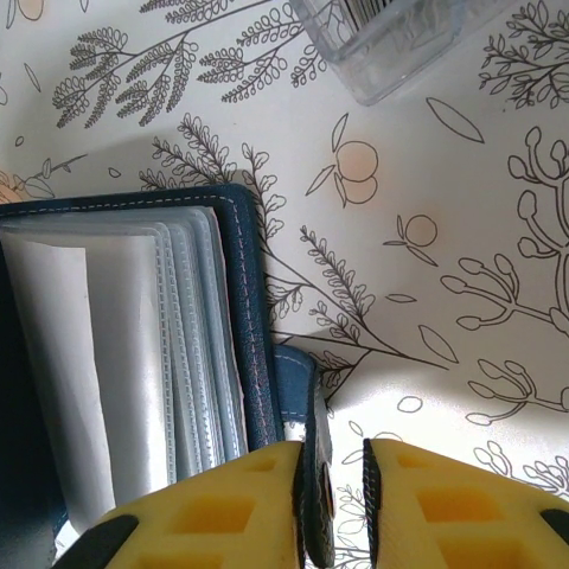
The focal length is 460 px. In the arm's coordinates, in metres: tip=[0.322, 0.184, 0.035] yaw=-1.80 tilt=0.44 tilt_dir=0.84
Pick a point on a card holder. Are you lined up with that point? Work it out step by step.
Card holder: pixel (7, 515)
Spot straight below the gripper: (371, 407)
Offset right in the picture ~ -0.086 m
Offset up in the picture ~ -0.027 m
Picture right, in the arm's axes = (cos(yaw), sin(yaw)) = (cos(-1.80), sin(-1.80)) = (-0.227, -0.974)
Picture up, in the arm's axes = (-sin(yaw), cos(yaw)) = (0.974, -0.227)
Move = offset right * picture right + offset up * picture up = -0.086 * (-0.227, -0.974) + (-0.027) * (0.974, -0.227) = (-0.007, 0.090) m
Goal = tip + move = (0.322, 0.184) + (-0.007, 0.090) = (0.315, 0.274) m
Length of the move = sqrt((-0.007)**2 + 0.090**2) = 0.090 m
Lined up (within 0.02 m)? 0.090 >= 0.02, so no
